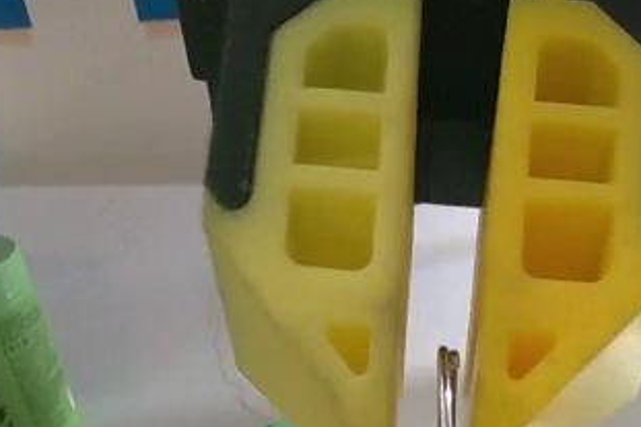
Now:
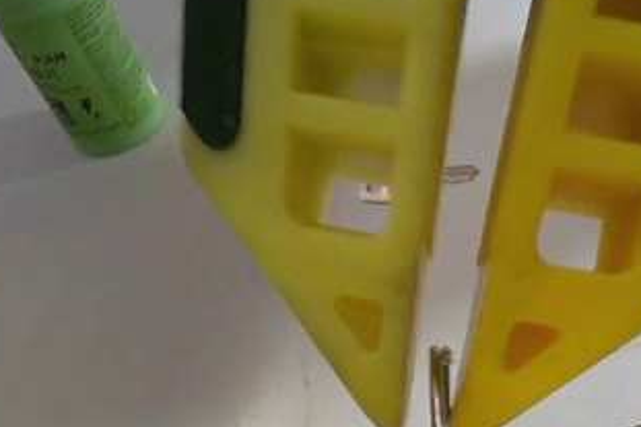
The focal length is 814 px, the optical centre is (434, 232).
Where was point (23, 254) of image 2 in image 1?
out of view
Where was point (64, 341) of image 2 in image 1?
out of view
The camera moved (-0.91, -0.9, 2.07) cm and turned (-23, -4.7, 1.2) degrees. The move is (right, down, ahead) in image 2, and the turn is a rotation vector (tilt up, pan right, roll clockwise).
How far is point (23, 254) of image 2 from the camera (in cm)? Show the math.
In image 1: out of view, so can't triangulate
Depth by eye ≈ 37.5 cm
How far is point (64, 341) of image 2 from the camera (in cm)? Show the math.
In image 1: out of view, so can't triangulate
Depth by eye ≈ 33.8 cm
